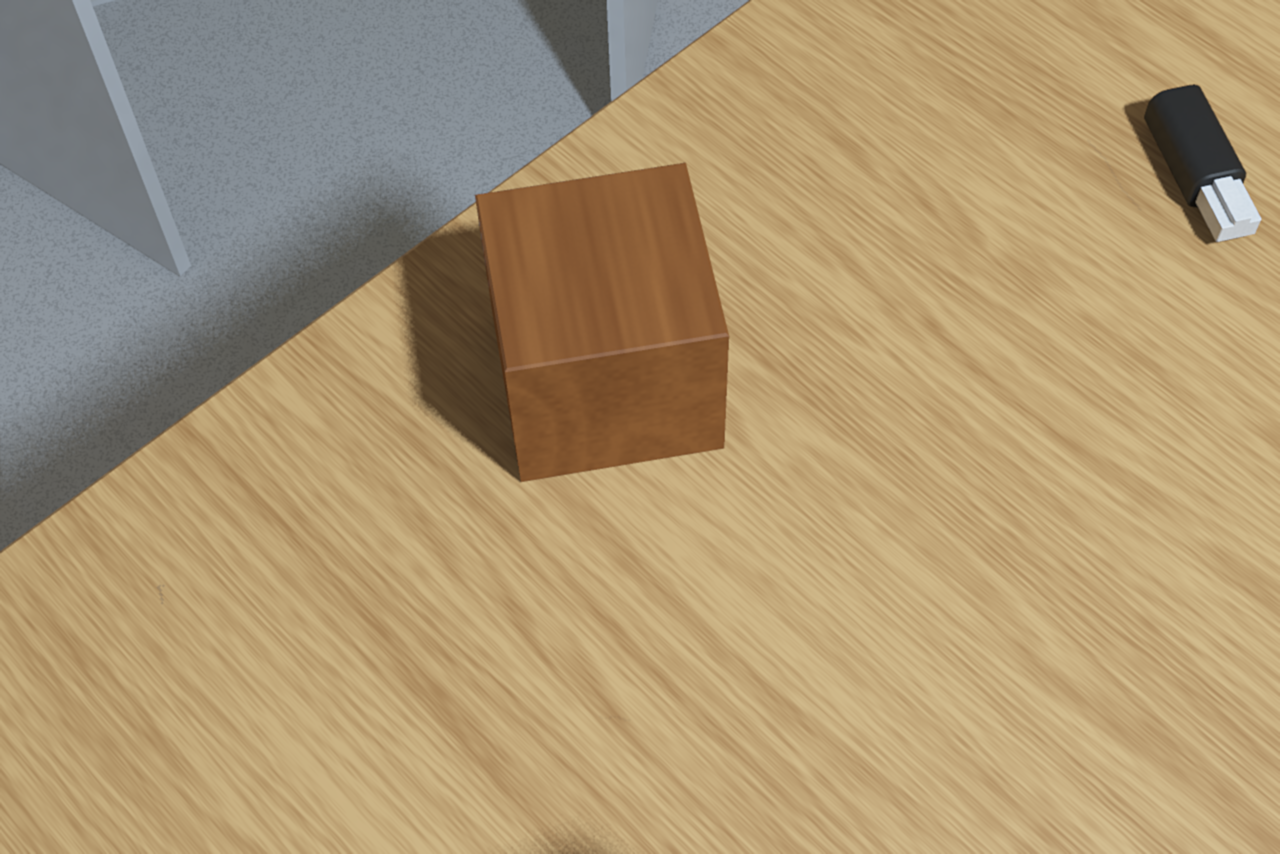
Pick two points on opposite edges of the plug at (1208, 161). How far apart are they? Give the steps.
Physical size ≈ 1.8 cm
Endpoints: (1175, 178), (1233, 149)
Size in the image = √((1233 - 1175)² + (178 - 149)²) = 65 px
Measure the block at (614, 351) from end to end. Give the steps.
Physical size ≈ 7.5 cm
Endpoints: (586, 178), (633, 463)
Size in the image = √((633 - 586)² + (463 - 178)²) = 289 px
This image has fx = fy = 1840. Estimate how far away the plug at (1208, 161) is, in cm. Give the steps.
Distance from the camera = focal length · physical size / size in the image = 1840 · 1.8 / 65 = 51.0 cm
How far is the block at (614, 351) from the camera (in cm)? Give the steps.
Distance from the camera = focal length · physical size / size in the image = 1840 · 7.5 / 289 = 47.8 cm
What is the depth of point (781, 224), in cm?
52.7
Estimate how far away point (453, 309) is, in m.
0.51
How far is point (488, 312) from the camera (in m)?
0.51
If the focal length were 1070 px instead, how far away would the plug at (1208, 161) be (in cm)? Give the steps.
Distance from the camera = focal length · physical size / size in the image = 1070 · 1.8 / 65 = 29.6 cm
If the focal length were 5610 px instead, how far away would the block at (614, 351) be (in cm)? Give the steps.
Distance from the camera = focal length · physical size / size in the image = 5610 · 7.5 / 289 = 145.6 cm
